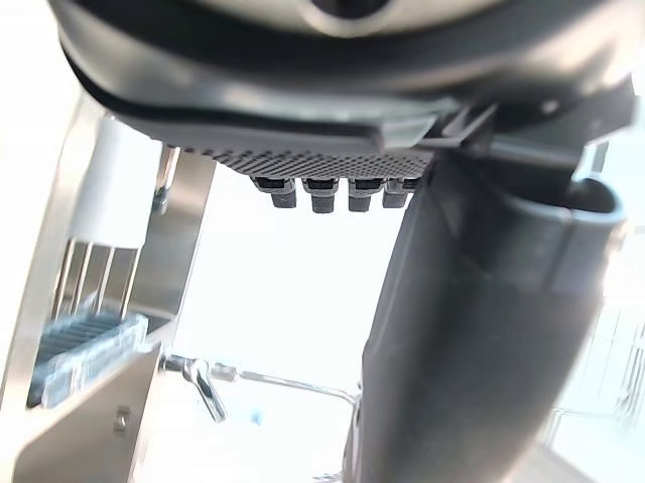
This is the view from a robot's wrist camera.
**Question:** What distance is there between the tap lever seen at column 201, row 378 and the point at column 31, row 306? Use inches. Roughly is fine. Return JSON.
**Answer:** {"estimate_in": 12}

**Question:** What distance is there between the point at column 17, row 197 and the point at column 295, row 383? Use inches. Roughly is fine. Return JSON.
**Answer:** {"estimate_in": 19}

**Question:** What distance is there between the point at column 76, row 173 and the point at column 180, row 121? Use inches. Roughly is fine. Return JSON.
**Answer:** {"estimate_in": 9}

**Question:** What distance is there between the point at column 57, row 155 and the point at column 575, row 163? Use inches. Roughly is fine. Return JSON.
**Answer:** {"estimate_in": 10}

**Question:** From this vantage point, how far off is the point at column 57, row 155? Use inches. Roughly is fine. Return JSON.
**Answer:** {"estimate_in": 7}

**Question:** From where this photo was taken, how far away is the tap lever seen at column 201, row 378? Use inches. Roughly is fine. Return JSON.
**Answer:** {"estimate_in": 18}

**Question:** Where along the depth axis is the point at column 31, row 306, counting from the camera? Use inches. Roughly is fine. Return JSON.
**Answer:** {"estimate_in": 8}

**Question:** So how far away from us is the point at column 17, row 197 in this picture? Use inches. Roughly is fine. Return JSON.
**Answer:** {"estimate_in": 6}

